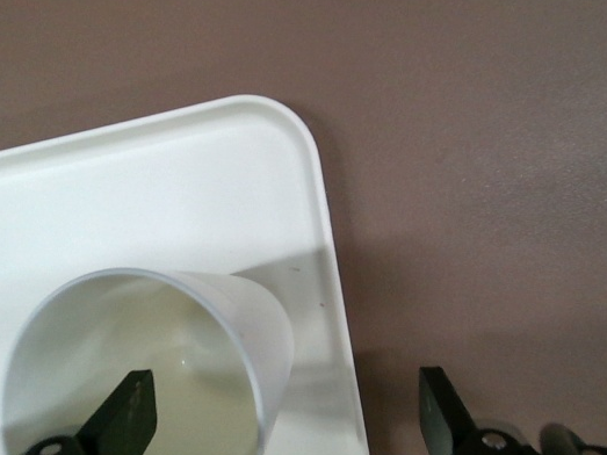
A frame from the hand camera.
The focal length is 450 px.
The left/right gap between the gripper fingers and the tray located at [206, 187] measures 38 millimetres left.
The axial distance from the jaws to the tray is 46 millimetres.
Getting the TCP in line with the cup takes 35 millimetres left and 2 millimetres up.
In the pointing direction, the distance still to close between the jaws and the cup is 34 millimetres.
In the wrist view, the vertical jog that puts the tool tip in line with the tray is 66 millimetres up.
